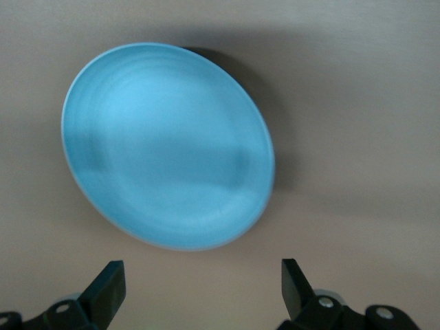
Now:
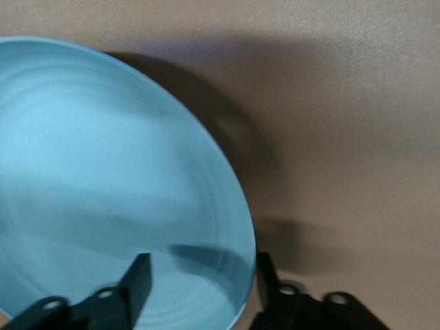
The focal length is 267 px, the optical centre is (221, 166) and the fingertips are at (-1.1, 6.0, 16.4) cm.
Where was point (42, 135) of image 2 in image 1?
[137, 101]
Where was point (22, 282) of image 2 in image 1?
[119, 203]
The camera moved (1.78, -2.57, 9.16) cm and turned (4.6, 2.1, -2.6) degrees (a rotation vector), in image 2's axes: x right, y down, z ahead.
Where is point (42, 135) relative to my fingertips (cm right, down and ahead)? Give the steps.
Same point in image 1: (137, 101)
Lens distortion: small
Corrected for the turn = (137, 101) rotated by (-4.6, -2.1, 2.6) degrees = (130, 119)
Parallax in x = 130 - 42 = 88 px
Pixels from centre = 130 - 221 = -91 px
Depth = (focal length × move right - pixels from centre × move ahead) / parallax = (267 × 1.78 - (-91) × 9.16) / 88 = (475.26 - (-833.56)) / 88 = 1308.82 / 88 = 14.9 cm
Right of the camera = (x - centre x) × depth / focal length = (42 - 221) × 14.9 / 267 = -10.0 cm
Down from the camera = (y - centre y) × depth / focal length = (135 - 166) × 14.9 / 267 = -1.7 cm
Offset = (right, down, depth) - fingertips = (-10.0, -1.7, 14.9) - (-1.1, 6.0, 16.4) = (-8.9, -7.7, -1.5) cm
Is that point where the fingertips would close? no
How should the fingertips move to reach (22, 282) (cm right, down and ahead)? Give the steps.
Same point in image 1: (119, 203)
Lens distortion: small
Corrected for the turn = (119, 203) rotated by (-4.6, -2.1, 2.6) degrees = (104, 221)
Parallax in x = 104 - 22 = 82 px
Pixels from centre = 104 - 221 = -117 px
Depth = (focal length × move right - pixels from centre × move ahead) / parallax = (267 × 1.78 - (-117) × 9.16) / 82 = (475.26 - (-1071.72)) / 82 = 1546.98 / 82 = 18.9 cm
Right of the camera ≈ -14.3 cm
Down from the camera ≈ 8.3 cm
Offset = (right, down, depth) - fingertips = (-14.3, 8.3, 18.9) - (-1.1, 6.0, 16.4) = (-13.2, 2.3, 2.5) cm
Is that point where the fingertips would close? no
